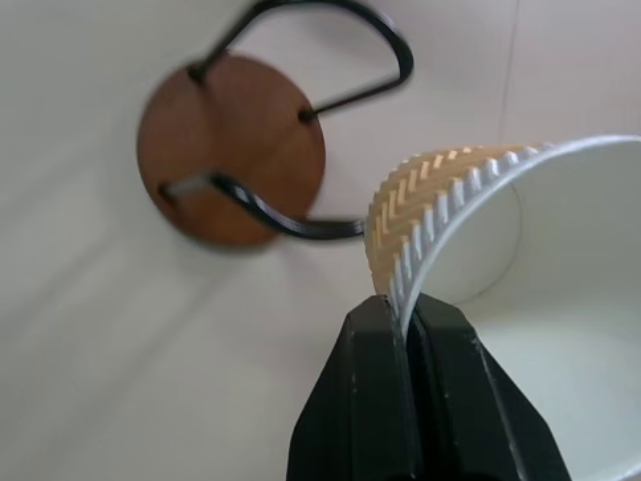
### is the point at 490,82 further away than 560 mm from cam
No.

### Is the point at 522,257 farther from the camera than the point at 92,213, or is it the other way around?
That would be the point at 92,213.

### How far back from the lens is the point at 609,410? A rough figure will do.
Maybe 103 mm.

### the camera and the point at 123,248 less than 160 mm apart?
No.

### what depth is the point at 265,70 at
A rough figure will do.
About 306 mm.

